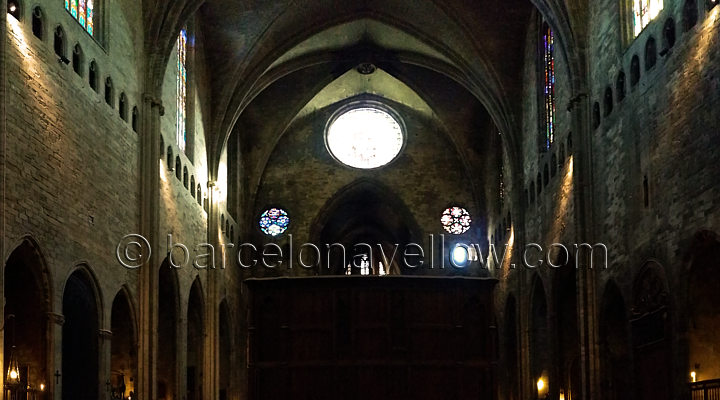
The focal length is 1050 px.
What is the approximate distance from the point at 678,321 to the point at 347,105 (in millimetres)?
28906

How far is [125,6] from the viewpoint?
27.6 metres

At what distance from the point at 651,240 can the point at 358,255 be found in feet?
117

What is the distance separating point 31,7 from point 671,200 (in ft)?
45.2

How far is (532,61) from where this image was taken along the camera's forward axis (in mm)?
35500

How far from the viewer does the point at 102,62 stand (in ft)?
84.6

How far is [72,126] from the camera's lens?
23656 millimetres

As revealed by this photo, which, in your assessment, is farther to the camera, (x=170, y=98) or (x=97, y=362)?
(x=170, y=98)

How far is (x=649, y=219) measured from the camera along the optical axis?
23344 mm

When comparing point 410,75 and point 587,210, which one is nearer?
point 587,210

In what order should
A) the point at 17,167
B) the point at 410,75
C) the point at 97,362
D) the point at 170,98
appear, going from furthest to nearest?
the point at 410,75 > the point at 170,98 > the point at 97,362 > the point at 17,167

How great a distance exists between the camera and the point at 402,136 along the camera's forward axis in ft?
160

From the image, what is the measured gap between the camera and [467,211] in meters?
48.1

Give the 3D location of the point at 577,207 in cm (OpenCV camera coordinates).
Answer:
(582, 20, 2809)

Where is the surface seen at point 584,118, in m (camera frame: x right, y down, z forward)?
(6.03, -2.19, 28.19)

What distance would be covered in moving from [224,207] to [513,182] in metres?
11.3

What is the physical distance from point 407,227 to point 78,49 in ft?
89.5

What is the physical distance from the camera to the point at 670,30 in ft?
72.9

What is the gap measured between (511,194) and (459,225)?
9317mm

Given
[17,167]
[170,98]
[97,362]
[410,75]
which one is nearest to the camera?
[17,167]

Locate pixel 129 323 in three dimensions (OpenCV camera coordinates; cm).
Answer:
(-607, 325, 2766)

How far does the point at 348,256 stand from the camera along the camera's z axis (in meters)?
57.6
